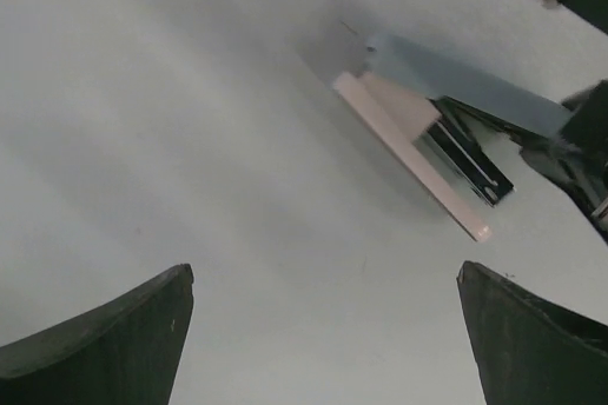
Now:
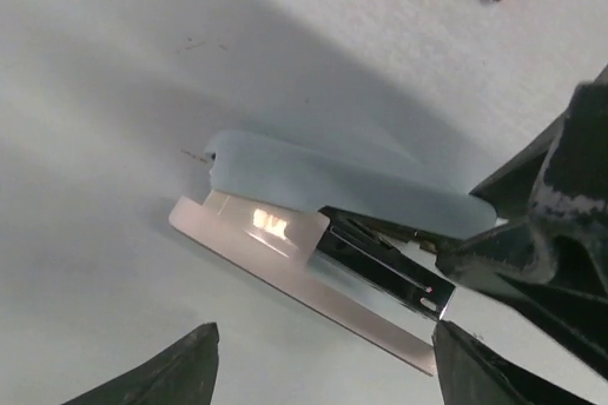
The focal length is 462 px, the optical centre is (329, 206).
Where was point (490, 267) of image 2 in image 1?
[552, 164]
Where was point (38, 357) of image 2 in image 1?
[187, 188]
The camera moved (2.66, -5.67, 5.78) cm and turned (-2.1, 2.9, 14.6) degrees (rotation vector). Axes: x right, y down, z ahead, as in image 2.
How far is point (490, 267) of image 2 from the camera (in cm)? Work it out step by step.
Same point in image 1: (552, 164)
Lens distortion: small
With the camera's turn undone = (552, 164) rotated by (2.1, -2.9, -14.6) degrees = (506, 97)
Parallax in y = 97 - 267 = -170 px
Pixels from centre = 97 - 206 = -109 px
Depth = (focal length × move down - pixels from centre × move ahead) / parallax = (462 × (-5.67) - (-109) × 5.78) / (-170) = (-2619.54 - (-630.02)) / (-170) = -1989.52 / (-170) = 11.7 cm
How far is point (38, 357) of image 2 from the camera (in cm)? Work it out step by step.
Same point in image 1: (187, 188)
Lens distortion: small
With the camera's turn undone = (187, 188) rotated by (2.1, -2.9, -14.6) degrees = (159, 211)
Parallax in y = 211 - 357 = -146 px
Pixels from centre = 211 - 206 = 5 px
Depth = (focal length × move down - pixels from centre × move ahead) / parallax = (462 × (-5.67) - 5 × 5.78) / (-146) = (-2619.54 - 28.9) / (-146) = -2648.44 / (-146) = 18.1 cm
